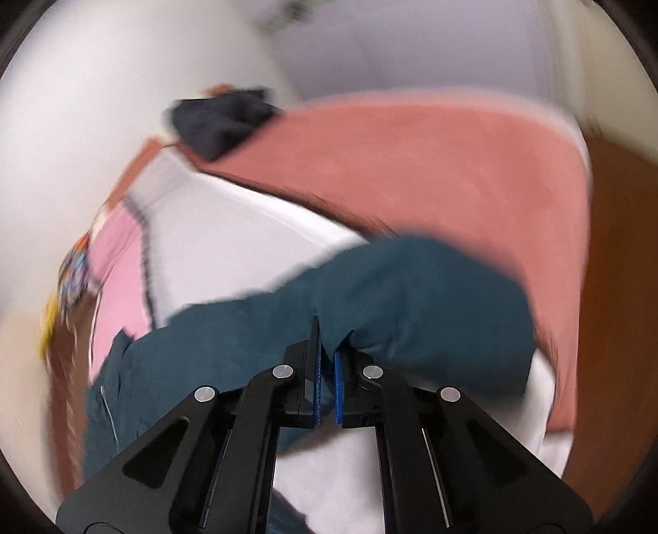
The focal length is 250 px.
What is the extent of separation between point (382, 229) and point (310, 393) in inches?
8.88

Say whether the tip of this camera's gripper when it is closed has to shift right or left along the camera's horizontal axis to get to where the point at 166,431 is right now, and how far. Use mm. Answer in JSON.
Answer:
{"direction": "left", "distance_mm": 47}

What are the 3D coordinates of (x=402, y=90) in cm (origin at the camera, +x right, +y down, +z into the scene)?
(36.8, -88.9, 103.0)

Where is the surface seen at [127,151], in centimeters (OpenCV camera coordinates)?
(-118.3, -65.7, 99.5)

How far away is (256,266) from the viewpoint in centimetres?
32.2

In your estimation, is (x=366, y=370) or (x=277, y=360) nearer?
(x=366, y=370)

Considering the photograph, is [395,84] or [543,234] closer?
[543,234]

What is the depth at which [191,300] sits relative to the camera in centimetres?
34.6

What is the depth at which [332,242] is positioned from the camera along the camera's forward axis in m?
0.288

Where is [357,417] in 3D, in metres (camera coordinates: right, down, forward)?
(0.008, 0.047, 0.066)

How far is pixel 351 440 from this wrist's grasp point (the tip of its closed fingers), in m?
0.094

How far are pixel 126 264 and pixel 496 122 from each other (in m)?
1.142

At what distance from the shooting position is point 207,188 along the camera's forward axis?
66.9cm

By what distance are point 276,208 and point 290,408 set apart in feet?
1.180

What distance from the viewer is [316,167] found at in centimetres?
42.0

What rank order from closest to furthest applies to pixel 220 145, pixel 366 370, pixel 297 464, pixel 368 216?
pixel 366 370 < pixel 297 464 < pixel 368 216 < pixel 220 145

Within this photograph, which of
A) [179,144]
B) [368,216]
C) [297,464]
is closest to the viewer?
[297,464]

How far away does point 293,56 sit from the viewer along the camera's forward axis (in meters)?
1.212

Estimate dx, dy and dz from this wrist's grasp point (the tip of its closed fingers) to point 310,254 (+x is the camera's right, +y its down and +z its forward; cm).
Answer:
(-2.5, -4.9, 16.3)

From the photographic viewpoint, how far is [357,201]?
0.320 metres

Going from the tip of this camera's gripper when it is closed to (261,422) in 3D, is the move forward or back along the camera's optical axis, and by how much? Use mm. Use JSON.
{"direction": "back", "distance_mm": 75}

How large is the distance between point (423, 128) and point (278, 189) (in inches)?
10.97

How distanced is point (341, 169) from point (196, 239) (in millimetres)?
327

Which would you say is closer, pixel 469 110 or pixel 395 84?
pixel 469 110

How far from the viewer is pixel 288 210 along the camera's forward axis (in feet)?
1.221

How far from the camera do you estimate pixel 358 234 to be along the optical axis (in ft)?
0.924

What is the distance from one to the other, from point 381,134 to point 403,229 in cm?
25.0
